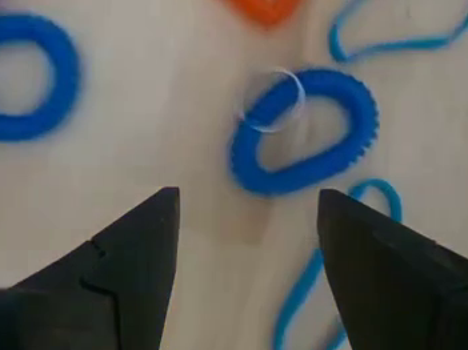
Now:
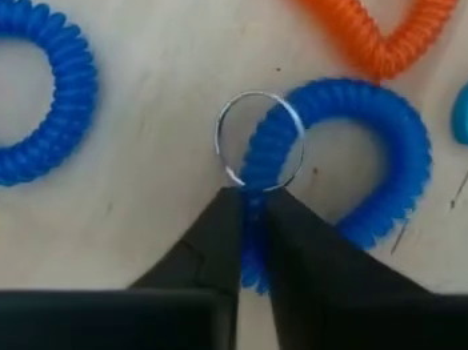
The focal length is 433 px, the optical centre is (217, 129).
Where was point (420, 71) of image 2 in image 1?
[300, 18]
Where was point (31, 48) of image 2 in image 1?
[31, 43]
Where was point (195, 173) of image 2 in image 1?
[158, 111]
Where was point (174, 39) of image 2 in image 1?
[127, 23]
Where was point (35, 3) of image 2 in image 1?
[30, 17]
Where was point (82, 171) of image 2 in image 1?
[79, 122]
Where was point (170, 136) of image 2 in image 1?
[136, 89]
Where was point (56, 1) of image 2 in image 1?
[43, 11]
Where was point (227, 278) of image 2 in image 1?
on the gripper
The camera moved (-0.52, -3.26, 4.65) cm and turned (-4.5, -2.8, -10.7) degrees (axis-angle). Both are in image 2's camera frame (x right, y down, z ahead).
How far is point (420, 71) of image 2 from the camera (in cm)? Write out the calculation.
Match in image 1: (300, 18)
Lens distortion: small
Corrected for the turn = (300, 18) rotated by (4.5, 2.8, 10.7) degrees = (347, 0)
Shift in x = 347 - 420 = -73 px
Pixels from centre = 347 - 217 = 130 px
Depth = (focal length × move right - pixels from centre × move ahead) / shift = (433 × (-0.52) - 130 × 4.65) / (-73) = (-225.16 - 604.5) / (-73) = -829.66 / (-73) = 11.4 cm
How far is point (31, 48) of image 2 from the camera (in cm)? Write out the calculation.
Match in image 1: (31, 43)
Lens distortion: small
Corrected for the turn = (31, 43) rotated by (4.5, 2.8, 10.7) degrees = (74, -22)
Shift in y = -22 - 48 = -70 px
Pixels from centre = -22 - 129 = -151 px
Depth = (focal length × move down - pixels from centre × move ahead) / shift = (433 × (-3.26) - (-151) × 4.65) / (-70) = (-1411.58 - (-702.15)) / (-70) = -709.43 / (-70) = 10.1 cm
